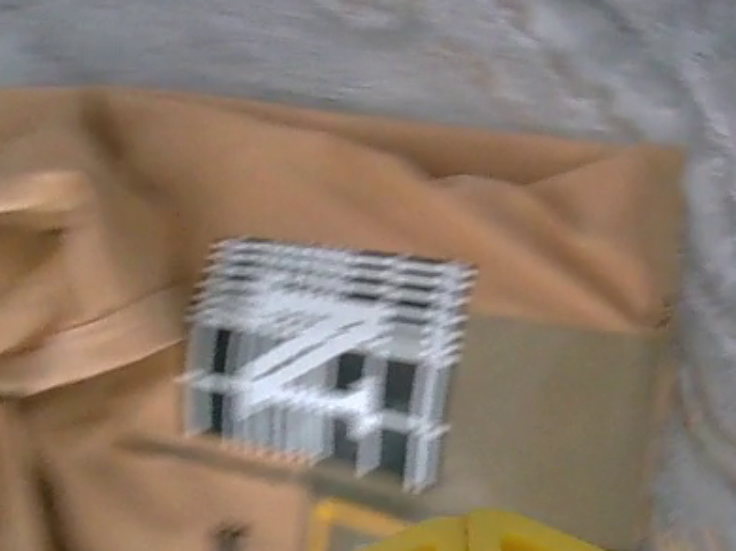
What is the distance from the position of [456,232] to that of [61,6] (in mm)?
178

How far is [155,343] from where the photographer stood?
19.8 centimetres

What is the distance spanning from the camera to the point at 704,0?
0.568 ft

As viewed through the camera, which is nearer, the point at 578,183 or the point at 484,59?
the point at 578,183

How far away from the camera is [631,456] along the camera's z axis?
163mm

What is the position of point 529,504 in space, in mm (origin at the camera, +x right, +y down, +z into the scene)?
(37, 53, 165)

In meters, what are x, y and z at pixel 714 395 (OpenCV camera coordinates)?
(0.086, 0.030, 0.174)

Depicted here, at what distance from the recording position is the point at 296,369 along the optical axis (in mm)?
191

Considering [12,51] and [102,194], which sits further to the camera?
[12,51]

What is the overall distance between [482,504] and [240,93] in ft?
0.477

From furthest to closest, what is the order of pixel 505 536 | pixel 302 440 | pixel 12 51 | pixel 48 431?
1. pixel 12 51
2. pixel 48 431
3. pixel 302 440
4. pixel 505 536

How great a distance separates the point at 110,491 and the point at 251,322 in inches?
2.71

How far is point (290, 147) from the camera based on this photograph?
20.8 centimetres

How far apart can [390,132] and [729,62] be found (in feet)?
0.301

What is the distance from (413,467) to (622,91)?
109mm

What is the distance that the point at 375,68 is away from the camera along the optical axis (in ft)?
0.704

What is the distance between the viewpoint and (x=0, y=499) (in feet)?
0.759

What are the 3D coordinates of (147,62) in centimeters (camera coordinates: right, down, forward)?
(-7.2, -7.0, 25.2)

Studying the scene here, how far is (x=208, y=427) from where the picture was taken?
20.4 cm

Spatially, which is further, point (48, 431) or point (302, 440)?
point (48, 431)

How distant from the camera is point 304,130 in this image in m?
0.209

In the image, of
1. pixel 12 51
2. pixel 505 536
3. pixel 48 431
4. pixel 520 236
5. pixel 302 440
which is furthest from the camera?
pixel 12 51

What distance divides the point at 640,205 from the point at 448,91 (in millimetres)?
65
